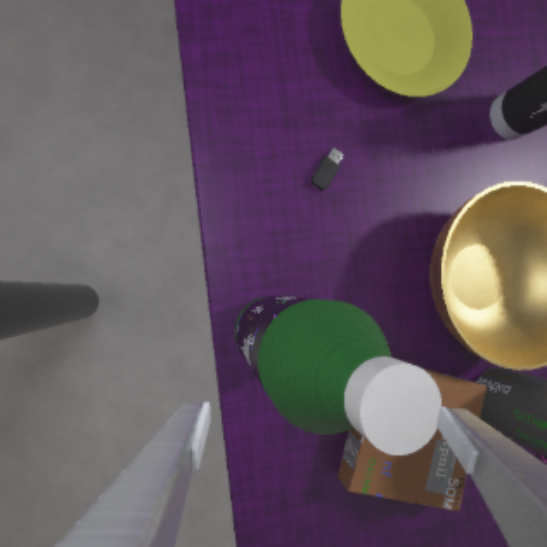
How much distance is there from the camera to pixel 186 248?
0.987 m

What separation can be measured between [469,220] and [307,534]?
34.3 cm

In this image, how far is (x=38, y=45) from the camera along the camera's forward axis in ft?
3.063

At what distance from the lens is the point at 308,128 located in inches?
13.66

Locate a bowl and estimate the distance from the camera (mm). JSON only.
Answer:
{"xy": [514, 276], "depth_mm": 382}

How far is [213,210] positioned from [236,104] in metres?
0.101

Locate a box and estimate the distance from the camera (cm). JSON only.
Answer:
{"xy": [421, 468], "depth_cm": 32.7}

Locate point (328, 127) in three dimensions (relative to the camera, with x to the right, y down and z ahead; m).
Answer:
(0.054, -0.144, 0.351)

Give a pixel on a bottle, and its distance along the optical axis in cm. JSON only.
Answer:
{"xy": [324, 366], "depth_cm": 14.6}

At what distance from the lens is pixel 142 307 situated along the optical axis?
0.958 meters

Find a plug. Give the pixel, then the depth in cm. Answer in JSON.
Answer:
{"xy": [326, 170], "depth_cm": 34.1}

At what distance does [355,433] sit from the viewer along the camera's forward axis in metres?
0.329

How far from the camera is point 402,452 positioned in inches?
4.60

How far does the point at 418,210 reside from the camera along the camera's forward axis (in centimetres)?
36.7

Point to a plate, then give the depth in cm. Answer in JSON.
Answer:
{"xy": [405, 23], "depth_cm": 36.8}

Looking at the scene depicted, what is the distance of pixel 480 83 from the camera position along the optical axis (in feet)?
1.276

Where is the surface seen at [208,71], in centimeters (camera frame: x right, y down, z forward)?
(-5.9, -18.5, 32.9)
